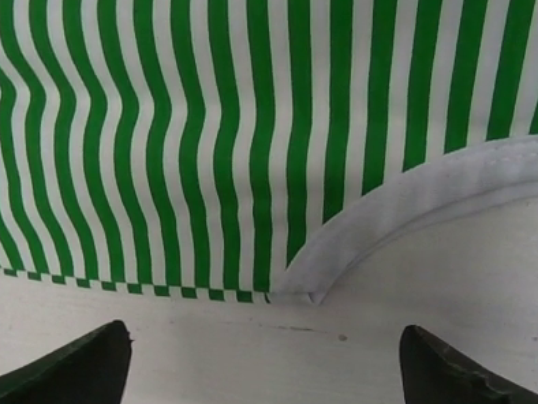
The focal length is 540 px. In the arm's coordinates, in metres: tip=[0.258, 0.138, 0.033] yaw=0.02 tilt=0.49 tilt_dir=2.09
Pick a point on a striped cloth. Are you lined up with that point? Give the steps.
Striped cloth: at (135, 118)
Where the gripper would land: (284, 299)
Error right in the picture ~ -0.044 m
Error up in the picture ~ 0.055 m
Picture right, in the arm's axes = (cos(yaw), sin(yaw)) = (cos(0.02), sin(0.02)) = (1.000, 0.020)
Picture up, in the arm's axes = (-sin(yaw), cos(yaw)) = (-0.020, 1.000)
Move = error right * picture right + error up * picture up = -0.044 * (1.000, 0.020) + 0.055 * (-0.020, 1.000) = (-0.045, 0.054) m
Goal = tip + move = (0.258, 0.138) + (-0.045, 0.054) = (0.213, 0.192) m
Distance to move = sqrt((-0.045)**2 + 0.054**2) = 0.070 m
Lined up (within 0.02 m)? 0.070 >= 0.02, so no
